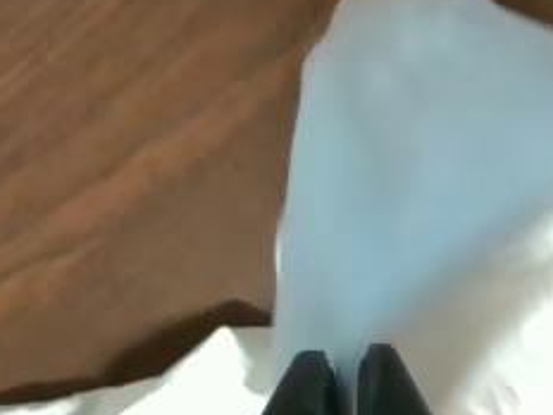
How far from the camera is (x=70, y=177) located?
35.7 cm

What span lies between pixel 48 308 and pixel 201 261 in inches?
3.00

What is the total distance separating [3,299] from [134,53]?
0.128 m

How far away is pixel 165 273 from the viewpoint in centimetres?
35.1

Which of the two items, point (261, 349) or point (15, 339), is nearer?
point (261, 349)

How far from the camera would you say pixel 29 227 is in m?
0.365

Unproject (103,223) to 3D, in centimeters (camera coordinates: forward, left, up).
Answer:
(35.6, 7.6, -0.6)

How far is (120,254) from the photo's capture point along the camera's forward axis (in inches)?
13.99

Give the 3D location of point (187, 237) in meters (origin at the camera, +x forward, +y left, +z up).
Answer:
(0.347, 0.038, -0.012)

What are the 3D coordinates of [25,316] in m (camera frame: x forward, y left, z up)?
(0.370, 0.113, -0.048)

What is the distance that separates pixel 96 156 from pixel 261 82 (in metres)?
0.082

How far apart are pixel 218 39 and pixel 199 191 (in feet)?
0.219

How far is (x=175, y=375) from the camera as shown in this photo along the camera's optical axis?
347mm

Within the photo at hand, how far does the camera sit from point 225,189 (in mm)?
340

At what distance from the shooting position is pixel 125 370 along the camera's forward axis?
360 millimetres

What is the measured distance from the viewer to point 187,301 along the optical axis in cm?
35.0

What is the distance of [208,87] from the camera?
337mm

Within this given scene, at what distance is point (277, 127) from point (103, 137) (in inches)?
3.14

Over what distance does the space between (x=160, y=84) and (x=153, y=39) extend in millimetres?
20

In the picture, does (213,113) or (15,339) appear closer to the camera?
(213,113)
